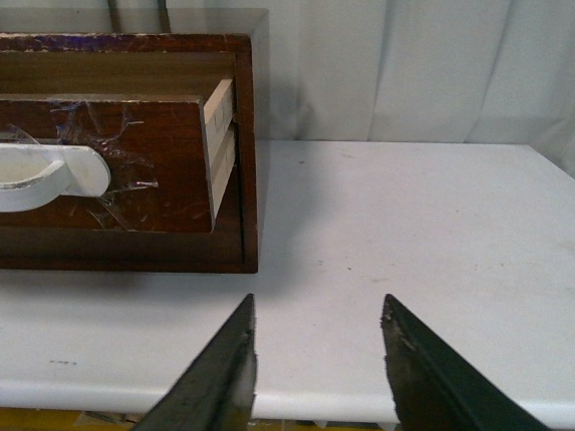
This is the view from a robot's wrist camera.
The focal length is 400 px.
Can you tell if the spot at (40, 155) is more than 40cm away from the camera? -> No.
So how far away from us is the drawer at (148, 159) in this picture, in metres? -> Close to 0.208m.
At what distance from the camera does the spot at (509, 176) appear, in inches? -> The spot at (509, 176) sits about 22.8in away.
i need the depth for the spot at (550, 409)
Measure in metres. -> Depth: 0.280m.
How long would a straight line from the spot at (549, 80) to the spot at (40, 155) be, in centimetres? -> approx 68.2cm
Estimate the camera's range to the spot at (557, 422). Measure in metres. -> About 0.279m.
